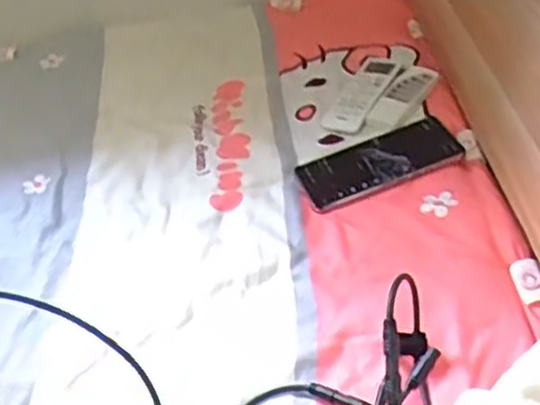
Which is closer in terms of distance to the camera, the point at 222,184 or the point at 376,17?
the point at 222,184

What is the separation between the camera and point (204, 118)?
34.36 inches

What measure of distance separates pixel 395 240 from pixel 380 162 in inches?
4.43

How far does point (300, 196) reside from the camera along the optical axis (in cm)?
74.0

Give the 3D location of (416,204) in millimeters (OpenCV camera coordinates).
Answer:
(141, 2, 688)

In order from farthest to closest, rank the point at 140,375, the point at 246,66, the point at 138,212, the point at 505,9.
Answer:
the point at 246,66 > the point at 138,212 > the point at 505,9 > the point at 140,375

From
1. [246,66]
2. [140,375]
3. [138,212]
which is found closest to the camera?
[140,375]

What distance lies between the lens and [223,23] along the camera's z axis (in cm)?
104.5

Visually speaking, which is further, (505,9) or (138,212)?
(138,212)

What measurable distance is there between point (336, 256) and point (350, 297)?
5.2 centimetres

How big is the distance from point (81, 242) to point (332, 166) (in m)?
0.276

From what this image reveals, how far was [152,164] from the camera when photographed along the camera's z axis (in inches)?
32.47

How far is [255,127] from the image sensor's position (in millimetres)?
839

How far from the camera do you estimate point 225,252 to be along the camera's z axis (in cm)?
70.5

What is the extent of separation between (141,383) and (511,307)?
0.995 ft

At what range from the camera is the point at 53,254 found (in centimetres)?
73.1

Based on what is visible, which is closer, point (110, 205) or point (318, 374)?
point (318, 374)

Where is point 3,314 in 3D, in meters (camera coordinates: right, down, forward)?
(-0.253, 0.106, 0.672)

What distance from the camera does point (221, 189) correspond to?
2.528 feet

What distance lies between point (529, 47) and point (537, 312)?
231 millimetres

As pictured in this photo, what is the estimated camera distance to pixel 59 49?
1.039 metres

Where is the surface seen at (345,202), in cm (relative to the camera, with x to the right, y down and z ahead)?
(7.6, 0.0, 71.3)

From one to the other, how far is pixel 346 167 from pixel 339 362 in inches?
9.53
